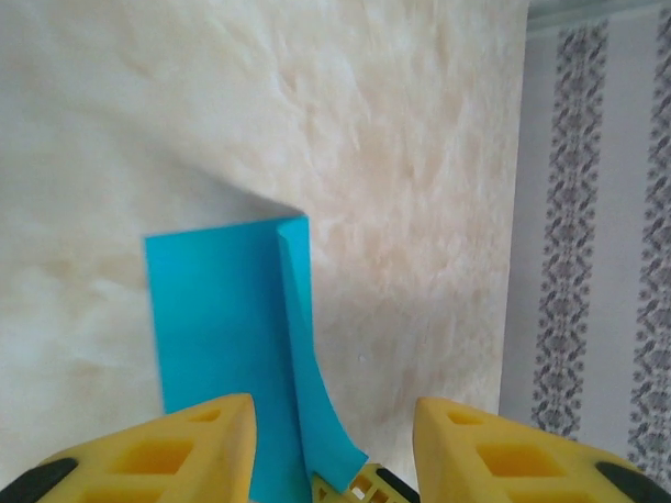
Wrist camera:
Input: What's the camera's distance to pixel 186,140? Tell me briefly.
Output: Depth: 174 millimetres.
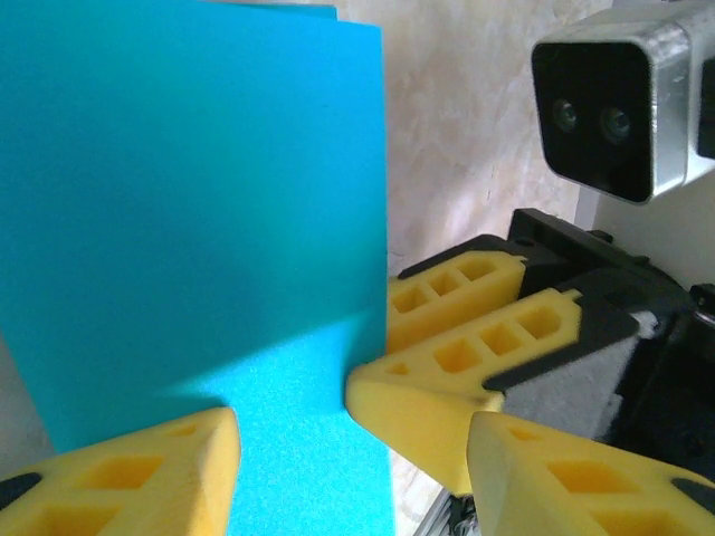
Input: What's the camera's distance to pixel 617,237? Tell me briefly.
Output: Depth: 153 millimetres.
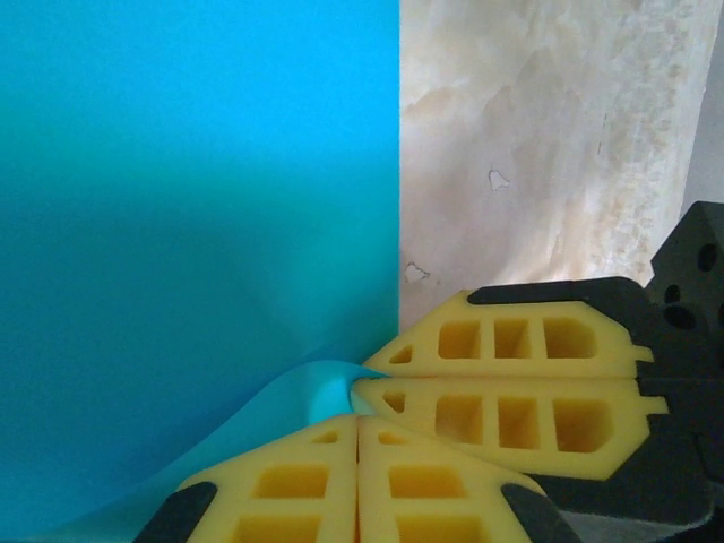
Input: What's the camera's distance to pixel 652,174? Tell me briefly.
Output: Depth: 336 millimetres.
